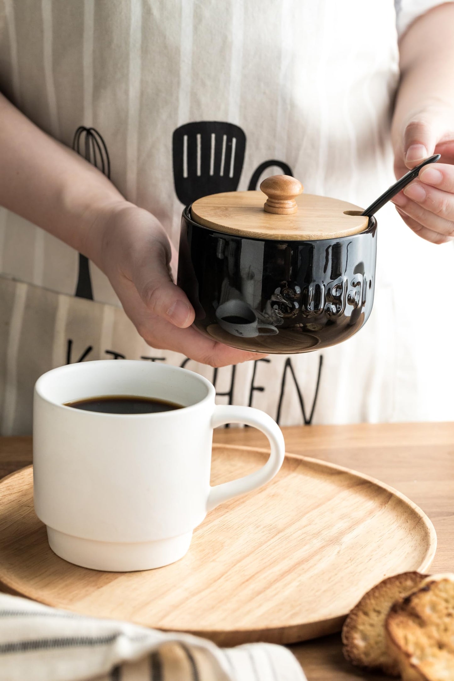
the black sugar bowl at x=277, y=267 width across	108 mm
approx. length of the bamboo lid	100 mm
